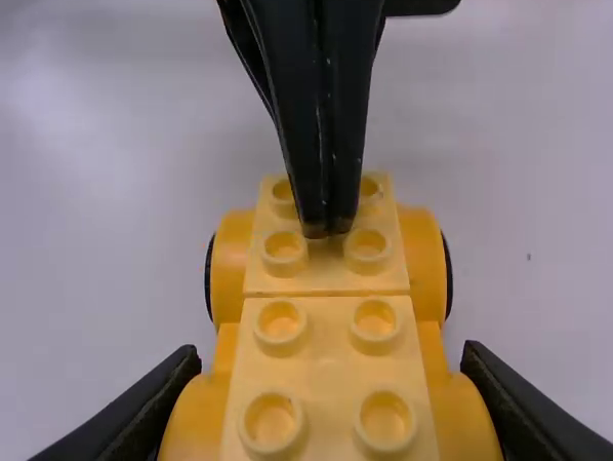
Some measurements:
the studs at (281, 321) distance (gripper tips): 0.027 m.
